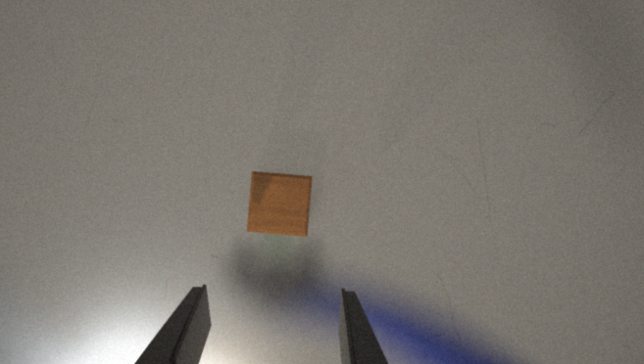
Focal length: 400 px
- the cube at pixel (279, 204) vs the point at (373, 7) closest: cube at pixel (279, 204)
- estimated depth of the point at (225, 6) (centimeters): 20.0
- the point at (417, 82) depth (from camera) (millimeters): 207
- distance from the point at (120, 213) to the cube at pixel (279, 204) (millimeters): 88
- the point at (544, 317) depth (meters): 0.210
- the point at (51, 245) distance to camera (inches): 7.3
